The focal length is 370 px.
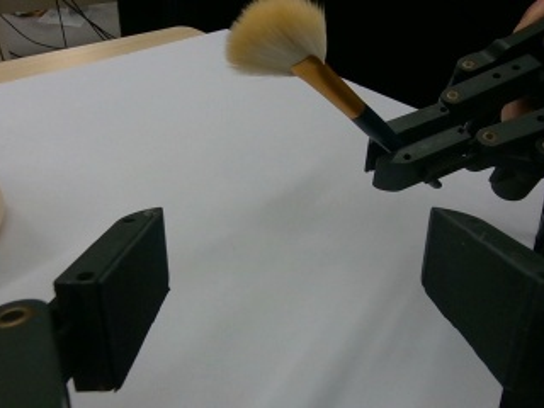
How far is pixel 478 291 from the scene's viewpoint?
8.0 centimetres

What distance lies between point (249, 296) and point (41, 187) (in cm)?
17.5

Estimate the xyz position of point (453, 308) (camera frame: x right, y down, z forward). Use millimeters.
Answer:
(44, 25, 90)

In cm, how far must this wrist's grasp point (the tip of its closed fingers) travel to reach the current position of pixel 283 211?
18.5

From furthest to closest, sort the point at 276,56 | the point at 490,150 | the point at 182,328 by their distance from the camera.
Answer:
the point at 182,328 → the point at 490,150 → the point at 276,56

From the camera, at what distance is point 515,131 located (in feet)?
0.51

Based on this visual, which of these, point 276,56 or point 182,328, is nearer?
point 276,56

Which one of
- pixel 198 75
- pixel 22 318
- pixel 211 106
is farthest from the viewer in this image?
pixel 198 75

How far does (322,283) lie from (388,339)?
0.05 meters

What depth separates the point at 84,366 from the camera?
6.9 centimetres

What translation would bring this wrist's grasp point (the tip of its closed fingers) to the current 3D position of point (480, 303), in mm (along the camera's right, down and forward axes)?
(37, 14, -34)

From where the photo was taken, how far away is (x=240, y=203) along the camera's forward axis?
29.6 cm

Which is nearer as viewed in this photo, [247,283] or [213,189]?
[247,283]

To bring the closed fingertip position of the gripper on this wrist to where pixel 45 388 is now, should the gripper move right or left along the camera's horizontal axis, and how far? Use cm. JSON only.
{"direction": "left", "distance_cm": 3.7}

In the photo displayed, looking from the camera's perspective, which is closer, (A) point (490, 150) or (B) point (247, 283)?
(A) point (490, 150)

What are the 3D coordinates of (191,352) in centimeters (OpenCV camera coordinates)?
(-4.4, 8.0, 19.8)

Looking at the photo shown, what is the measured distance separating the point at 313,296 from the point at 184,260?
0.289 ft

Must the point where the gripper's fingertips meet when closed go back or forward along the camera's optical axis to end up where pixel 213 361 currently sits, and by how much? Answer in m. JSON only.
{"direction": "forward", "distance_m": 0.084}

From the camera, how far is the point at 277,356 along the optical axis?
20.6 cm

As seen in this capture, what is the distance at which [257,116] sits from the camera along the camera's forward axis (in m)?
0.41

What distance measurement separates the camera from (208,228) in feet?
0.88

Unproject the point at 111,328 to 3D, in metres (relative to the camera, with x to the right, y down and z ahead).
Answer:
(-0.030, 0.024, 0.069)

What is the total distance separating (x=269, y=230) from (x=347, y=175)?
0.373 feet

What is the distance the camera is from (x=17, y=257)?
0.22 metres

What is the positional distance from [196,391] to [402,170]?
0.479 feet

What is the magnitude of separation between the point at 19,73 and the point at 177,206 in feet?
1.03

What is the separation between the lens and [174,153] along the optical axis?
1.085 ft
